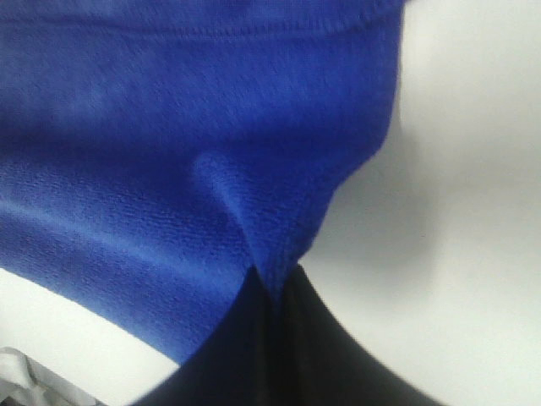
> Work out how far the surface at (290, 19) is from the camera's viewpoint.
It's roughly 13.5 cm from the lens.
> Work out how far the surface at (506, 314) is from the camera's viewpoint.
It's roughly 14.2 cm from the lens.
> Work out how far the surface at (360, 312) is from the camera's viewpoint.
It's roughly 16.9 cm from the lens.
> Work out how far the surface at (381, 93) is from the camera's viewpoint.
It's roughly 13.1 cm from the lens.
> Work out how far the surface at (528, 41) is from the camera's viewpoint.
It's roughly 11.1 cm from the lens.
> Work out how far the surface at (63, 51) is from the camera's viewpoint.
It's roughly 19.0 cm from the lens.
